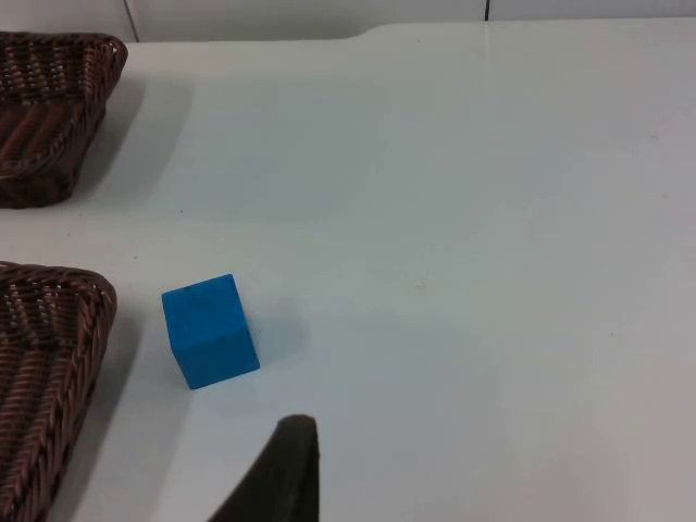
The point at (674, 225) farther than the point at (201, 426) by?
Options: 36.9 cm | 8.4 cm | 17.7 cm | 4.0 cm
8.4 cm
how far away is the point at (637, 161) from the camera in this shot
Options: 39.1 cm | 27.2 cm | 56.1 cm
56.1 cm
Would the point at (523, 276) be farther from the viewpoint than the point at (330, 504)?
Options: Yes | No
Yes
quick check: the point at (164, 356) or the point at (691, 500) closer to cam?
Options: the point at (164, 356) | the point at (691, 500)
the point at (691, 500)
